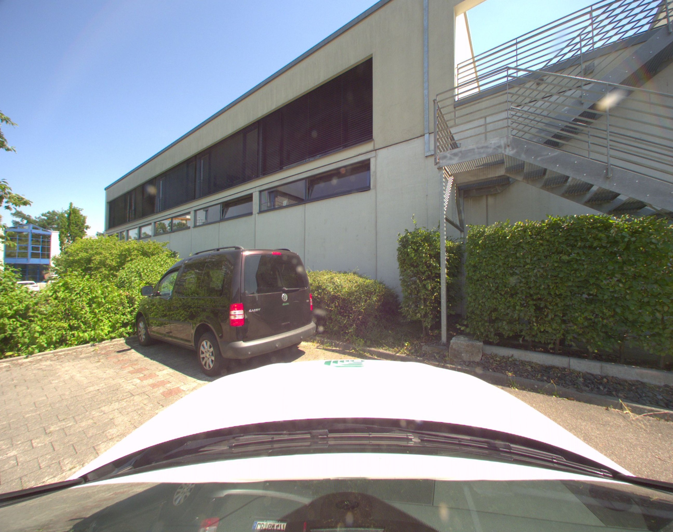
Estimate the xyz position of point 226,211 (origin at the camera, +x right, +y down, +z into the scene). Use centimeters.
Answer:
(-582, -269, 1281)

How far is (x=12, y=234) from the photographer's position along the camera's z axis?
20.4 feet

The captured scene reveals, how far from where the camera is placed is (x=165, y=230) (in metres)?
18.0

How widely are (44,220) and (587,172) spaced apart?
388ft

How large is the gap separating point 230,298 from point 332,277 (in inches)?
125

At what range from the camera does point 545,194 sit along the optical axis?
4331mm

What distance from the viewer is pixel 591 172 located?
326cm

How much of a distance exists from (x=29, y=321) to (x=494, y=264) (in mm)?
8179

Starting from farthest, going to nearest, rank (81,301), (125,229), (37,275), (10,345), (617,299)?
(37,275), (125,229), (81,301), (10,345), (617,299)

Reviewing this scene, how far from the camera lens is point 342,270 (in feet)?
26.8

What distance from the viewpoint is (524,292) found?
3.57 metres

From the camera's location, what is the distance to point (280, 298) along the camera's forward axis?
3902mm

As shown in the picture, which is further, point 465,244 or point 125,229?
point 125,229

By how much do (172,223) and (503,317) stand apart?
18148mm

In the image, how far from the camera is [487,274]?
3833mm

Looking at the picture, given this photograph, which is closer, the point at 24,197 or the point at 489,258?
the point at 489,258

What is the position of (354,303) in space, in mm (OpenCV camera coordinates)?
(267, 769, 5110)

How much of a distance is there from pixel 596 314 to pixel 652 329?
48 centimetres

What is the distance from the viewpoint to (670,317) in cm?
291

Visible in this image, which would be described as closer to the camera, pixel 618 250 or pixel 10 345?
pixel 618 250

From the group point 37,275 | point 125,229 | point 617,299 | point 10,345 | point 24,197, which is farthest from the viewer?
point 37,275

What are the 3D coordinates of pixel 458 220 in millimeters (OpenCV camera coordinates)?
(2743, -1004, 5867)

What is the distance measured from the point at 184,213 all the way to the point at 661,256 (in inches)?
688
